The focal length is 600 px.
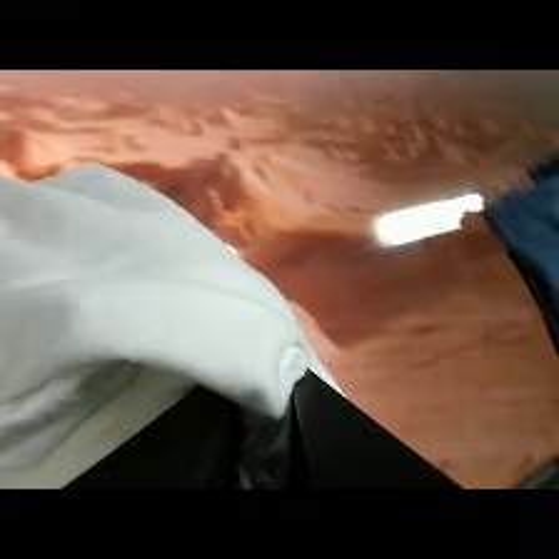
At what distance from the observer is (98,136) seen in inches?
20.53

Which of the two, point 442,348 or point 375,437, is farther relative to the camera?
point 442,348

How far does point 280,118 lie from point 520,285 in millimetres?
379

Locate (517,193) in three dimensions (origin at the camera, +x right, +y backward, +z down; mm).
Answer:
(327, -761, -122)

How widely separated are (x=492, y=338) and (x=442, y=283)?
96 mm

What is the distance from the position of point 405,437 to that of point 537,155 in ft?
1.544

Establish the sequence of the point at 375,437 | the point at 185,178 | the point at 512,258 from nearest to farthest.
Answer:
the point at 375,437 < the point at 185,178 < the point at 512,258

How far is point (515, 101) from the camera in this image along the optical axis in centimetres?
84.5

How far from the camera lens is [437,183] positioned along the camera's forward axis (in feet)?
2.389

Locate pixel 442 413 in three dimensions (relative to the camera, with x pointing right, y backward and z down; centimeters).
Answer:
(19.9, -65.5, 13.5)

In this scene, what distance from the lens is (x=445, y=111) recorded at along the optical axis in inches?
30.13

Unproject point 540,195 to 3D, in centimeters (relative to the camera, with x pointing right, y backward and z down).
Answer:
(34.7, -74.4, -11.6)

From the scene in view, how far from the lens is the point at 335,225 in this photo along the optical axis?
2.077 ft

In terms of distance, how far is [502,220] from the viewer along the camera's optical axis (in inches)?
29.65

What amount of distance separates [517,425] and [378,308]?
240mm

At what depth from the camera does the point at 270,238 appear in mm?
588

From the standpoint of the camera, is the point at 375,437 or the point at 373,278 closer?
the point at 375,437

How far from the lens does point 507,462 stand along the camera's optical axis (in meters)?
0.692

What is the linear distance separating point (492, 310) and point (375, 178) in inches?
8.64

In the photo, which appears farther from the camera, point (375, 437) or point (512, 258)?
point (512, 258)

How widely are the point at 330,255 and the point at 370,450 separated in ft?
1.652

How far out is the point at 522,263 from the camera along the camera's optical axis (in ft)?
2.490

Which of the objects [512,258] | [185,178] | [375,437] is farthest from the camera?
[512,258]
